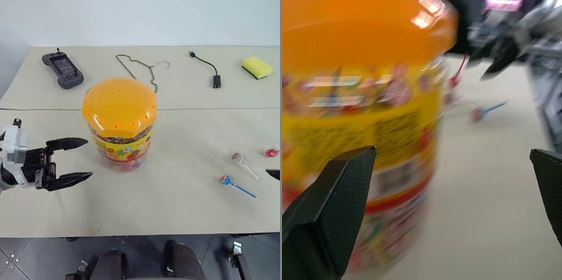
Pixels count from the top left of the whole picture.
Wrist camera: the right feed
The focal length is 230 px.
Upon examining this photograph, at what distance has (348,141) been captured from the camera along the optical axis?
11.5 cm

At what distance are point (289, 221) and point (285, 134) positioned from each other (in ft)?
0.227

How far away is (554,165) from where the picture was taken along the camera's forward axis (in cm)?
8.0

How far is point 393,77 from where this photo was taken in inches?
4.35

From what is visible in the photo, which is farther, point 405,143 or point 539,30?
point 539,30

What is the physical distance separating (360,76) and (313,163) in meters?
0.052

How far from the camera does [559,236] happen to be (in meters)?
0.075

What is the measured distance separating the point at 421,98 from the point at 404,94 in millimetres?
11

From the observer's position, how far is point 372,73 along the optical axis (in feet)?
0.348

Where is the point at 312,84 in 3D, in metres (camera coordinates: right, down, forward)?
(-0.047, -0.024, 0.102)

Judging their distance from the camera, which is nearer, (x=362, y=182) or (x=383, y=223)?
(x=362, y=182)

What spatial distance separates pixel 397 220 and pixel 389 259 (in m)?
0.065

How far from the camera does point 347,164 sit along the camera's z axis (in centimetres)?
7.4

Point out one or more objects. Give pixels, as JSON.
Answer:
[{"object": "jar", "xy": [349, 146]}]

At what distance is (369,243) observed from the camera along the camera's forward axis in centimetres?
18.1

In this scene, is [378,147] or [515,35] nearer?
[378,147]

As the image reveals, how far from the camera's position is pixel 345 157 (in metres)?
0.083

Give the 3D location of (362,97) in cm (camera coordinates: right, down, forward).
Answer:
(-2.7, -2.0, 10.7)
